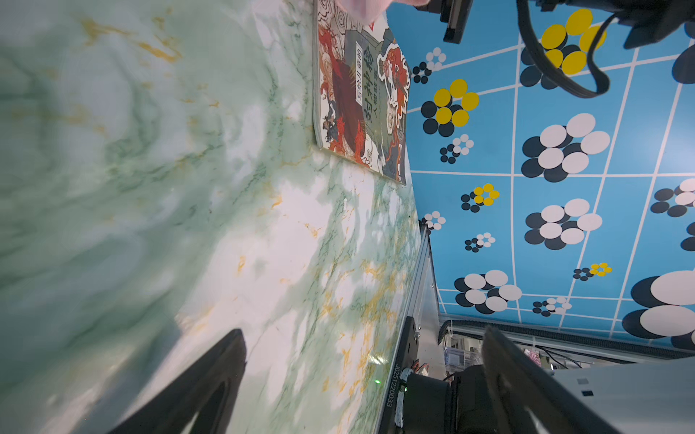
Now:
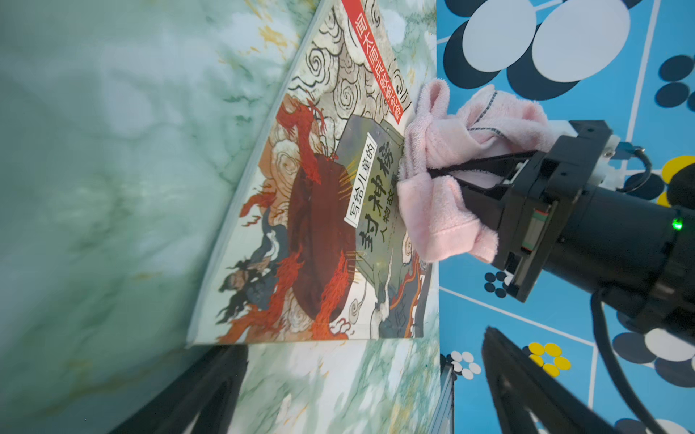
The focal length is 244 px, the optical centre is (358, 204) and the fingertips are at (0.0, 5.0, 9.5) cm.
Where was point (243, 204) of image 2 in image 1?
[320, 88]
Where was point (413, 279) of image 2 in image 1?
[395, 145]
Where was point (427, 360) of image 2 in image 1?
[409, 213]
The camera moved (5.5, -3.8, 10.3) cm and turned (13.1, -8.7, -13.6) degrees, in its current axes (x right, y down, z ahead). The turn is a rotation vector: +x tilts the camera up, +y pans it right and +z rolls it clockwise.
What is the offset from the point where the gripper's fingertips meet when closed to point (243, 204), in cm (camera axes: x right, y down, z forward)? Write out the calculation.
Match in image 1: (320, 88)
Lens distortion: small
Without the rotation = (320, 88) rotated by (-13.1, 8.7, 13.6) degrees = (378, 150)
Shift in x = 378 - 243 = 135 px
Pixels from centre = 378 - 358 = 20 px
Depth = (focal length * move right - pixels from centre * move ahead) / shift = (244 * 5.5 - 20 * 10.3) / 135 = (1342 - 206) / 135 = 1136 / 135 = 8.4 cm
Right of the camera = (x - centre x) * depth / focal length = (243 - 358) * 8.4 / 244 = -4.0 cm
Down from the camera = (y - centre y) * depth / focal length = (204 - 204) * 8.4 / 244 = 0.0 cm
From the fingertips = (right, down, depth) - fingertips = (-4.0, 0.0, 8.4) - (0.0, 5.0, 9.5) = (-4.0, -5.0, -1.1) cm
Between the fingers? no
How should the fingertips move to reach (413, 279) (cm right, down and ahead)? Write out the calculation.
Match in image 1: (395, 145)
Lens distortion: small, but non-square pixels can throw off triangulation
Depth: about 22.6 cm
Right of the camera: about 5.1 cm
Down from the camera: about 6.5 cm
From the fingertips = (right, down, depth) - fingertips = (5.1, 6.5, 22.6) - (0.0, 5.0, 9.5) = (5.1, 1.5, 13.1) cm
Between the fingers? no
